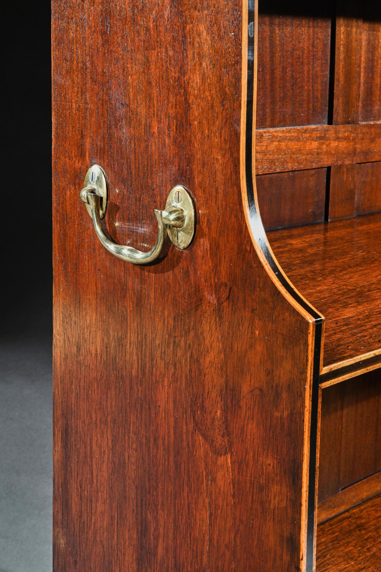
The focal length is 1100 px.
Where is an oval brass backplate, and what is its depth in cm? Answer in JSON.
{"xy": [188, 210], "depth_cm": 87.7}
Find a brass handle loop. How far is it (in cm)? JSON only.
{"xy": [165, 218], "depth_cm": 87.9}
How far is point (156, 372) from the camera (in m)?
0.938
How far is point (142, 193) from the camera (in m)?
0.913
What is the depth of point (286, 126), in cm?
119.6
